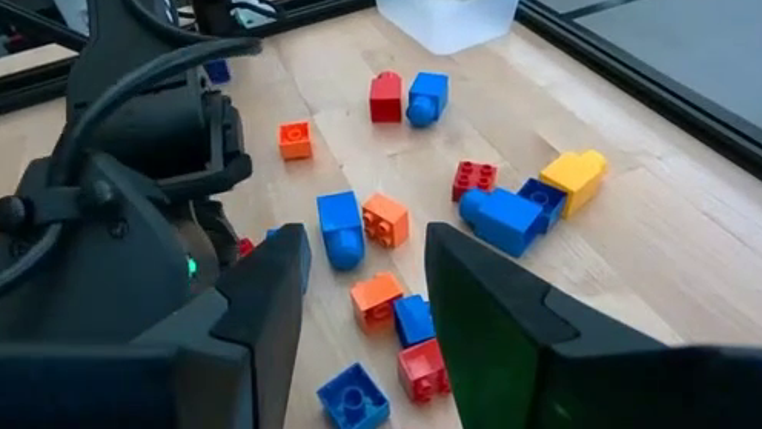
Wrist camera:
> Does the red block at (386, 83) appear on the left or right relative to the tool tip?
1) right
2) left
1
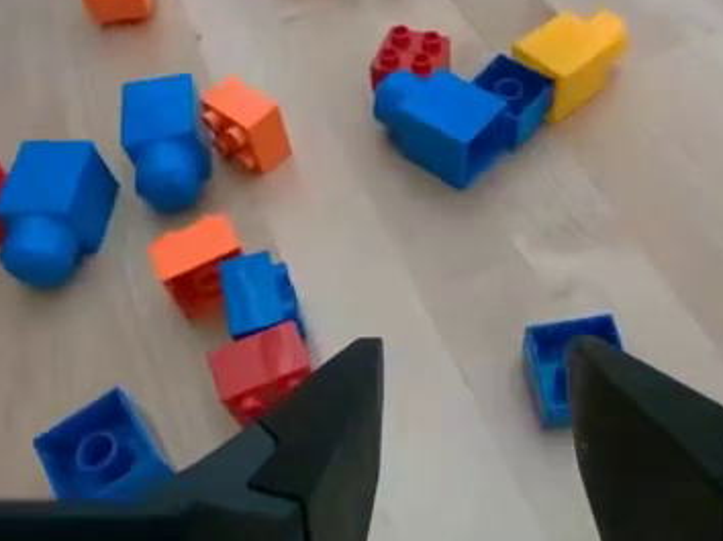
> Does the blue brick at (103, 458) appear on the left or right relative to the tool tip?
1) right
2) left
2
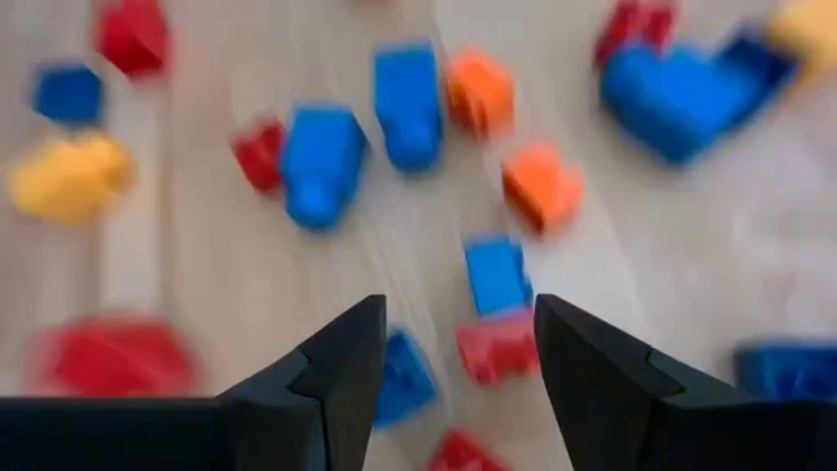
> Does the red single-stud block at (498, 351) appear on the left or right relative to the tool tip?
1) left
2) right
2
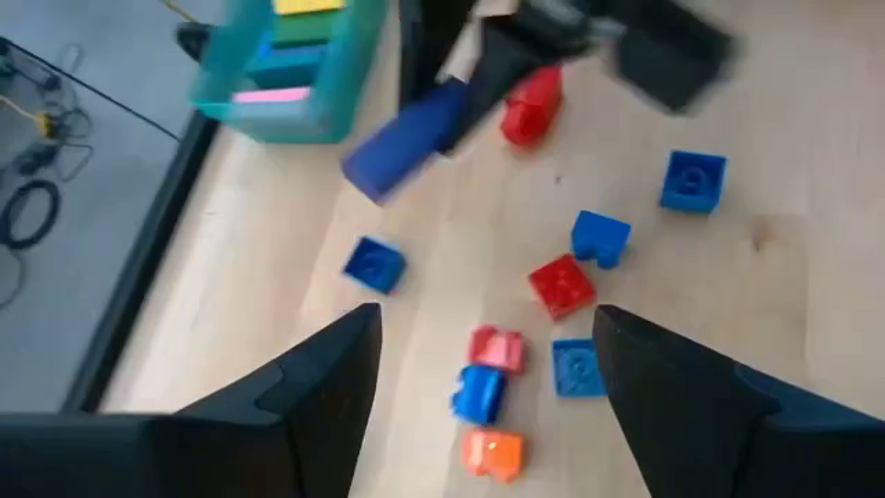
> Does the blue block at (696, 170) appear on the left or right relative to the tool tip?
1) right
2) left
1
